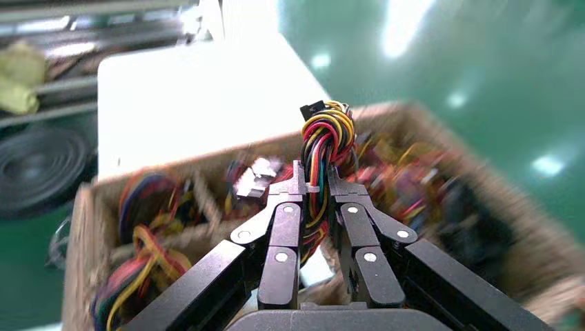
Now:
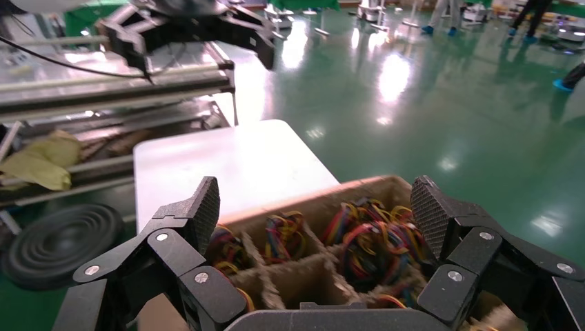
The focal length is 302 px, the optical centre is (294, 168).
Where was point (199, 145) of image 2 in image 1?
[175, 63]
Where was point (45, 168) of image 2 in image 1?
[6, 87]
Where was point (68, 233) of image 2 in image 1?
[32, 161]
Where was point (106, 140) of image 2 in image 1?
[79, 55]
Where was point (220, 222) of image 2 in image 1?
[164, 164]
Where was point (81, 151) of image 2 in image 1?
[49, 68]
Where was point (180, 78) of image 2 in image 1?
out of view
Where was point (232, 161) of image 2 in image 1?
[214, 82]
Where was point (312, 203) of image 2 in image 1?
[294, 137]
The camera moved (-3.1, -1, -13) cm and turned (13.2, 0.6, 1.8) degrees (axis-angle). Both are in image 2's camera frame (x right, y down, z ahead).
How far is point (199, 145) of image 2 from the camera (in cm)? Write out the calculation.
In image 1: (175, 63)
Lens distortion: small
Without the rotation = (175, 63) rotated by (-13.2, -0.6, -1.8) degrees = (175, 140)
Shift in x = 175 - 199 = -24 px
Pixels from centre = 175 - 294 = -119 px
Depth = (focal length * move right - pixels from centre * move ahead) / shift = (302 * (-3.1) - (-119) * (-13)) / (-24) = (-936.2 - 1547) / (-24) = -2483.2 / (-24) = 103.5 cm
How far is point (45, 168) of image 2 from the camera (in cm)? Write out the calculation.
In image 1: (6, 87)
Lens distortion: small
Without the rotation = (6, 87) rotated by (-13.2, -0.6, -1.8) degrees = (8, 167)
Shift in x = 8 - 45 = -37 px
Pixels from centre = 8 - 294 = -286 px
Depth = (focal length * move right - pixels from centre * move ahead) / shift = (302 * (-3.1) - (-286) * (-13)) / (-37) = (-936.2 - 3718) / (-37) = -4654.2 / (-37) = 125.8 cm
